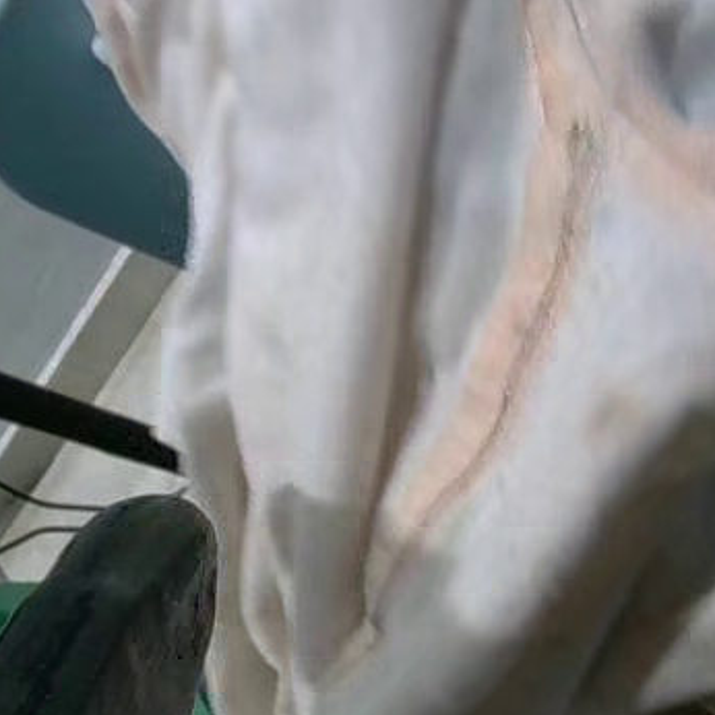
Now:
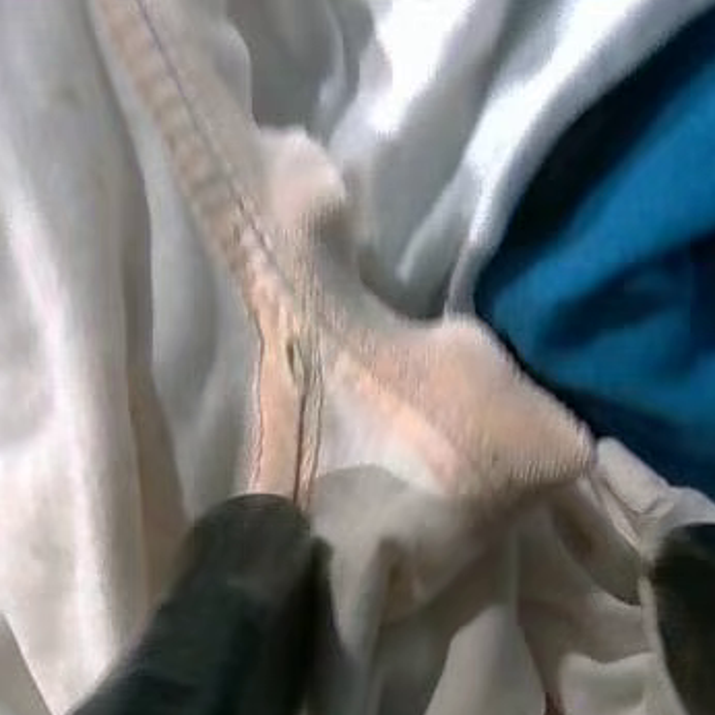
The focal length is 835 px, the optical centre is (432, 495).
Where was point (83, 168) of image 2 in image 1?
out of view
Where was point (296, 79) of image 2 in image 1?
out of view
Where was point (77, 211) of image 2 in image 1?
out of view
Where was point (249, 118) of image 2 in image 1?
out of view
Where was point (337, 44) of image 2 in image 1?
out of view
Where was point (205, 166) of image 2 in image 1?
out of view
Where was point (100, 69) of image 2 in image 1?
out of view
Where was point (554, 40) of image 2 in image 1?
out of view
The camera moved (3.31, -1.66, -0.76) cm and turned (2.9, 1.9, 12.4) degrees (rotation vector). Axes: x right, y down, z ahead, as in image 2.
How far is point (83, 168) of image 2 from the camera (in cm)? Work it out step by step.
In image 1: out of view, so can't triangulate
Depth by eye ~ 11.3 cm
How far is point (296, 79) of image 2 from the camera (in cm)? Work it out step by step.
In image 1: out of view, so can't triangulate
Depth by eye ~ 12.2 cm
